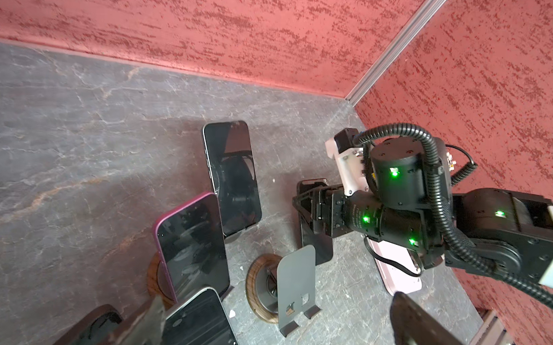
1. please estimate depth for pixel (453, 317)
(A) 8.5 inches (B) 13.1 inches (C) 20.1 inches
(C) 20.1 inches
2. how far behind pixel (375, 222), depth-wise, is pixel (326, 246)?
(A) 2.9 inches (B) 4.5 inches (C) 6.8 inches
(B) 4.5 inches
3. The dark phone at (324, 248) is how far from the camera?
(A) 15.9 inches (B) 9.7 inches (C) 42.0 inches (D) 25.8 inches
(A) 15.9 inches
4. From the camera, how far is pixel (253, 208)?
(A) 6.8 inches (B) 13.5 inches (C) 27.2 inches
(B) 13.5 inches
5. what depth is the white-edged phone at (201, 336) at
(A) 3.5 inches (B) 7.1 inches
(B) 7.1 inches
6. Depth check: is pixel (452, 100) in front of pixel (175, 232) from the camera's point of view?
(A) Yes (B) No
(B) No
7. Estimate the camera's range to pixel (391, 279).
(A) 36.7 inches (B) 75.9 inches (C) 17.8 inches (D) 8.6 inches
(C) 17.8 inches
